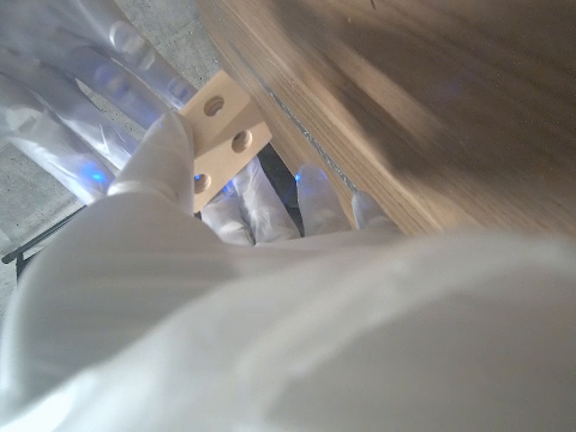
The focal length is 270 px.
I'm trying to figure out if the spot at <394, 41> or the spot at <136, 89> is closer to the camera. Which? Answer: The spot at <394, 41>
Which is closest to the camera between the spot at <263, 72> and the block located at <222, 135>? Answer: The block located at <222, 135>
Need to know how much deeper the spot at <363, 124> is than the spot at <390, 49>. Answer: 0.068 m
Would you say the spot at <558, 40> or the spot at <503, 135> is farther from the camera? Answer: The spot at <503, 135>
